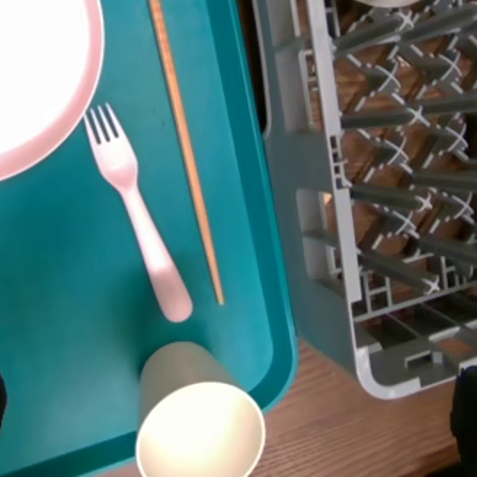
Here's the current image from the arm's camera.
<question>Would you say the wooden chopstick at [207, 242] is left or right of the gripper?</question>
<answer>left</answer>
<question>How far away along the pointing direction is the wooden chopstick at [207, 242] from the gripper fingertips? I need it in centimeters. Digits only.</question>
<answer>23.0</answer>
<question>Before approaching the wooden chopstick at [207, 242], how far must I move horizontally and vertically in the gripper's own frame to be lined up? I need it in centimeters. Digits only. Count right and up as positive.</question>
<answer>(-1.6, -9.6)</answer>
